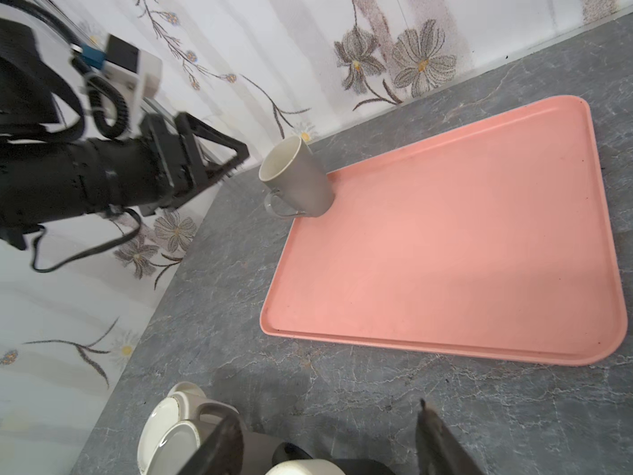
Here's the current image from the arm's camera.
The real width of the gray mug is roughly 96 mm.
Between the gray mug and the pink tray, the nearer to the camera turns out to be the pink tray.
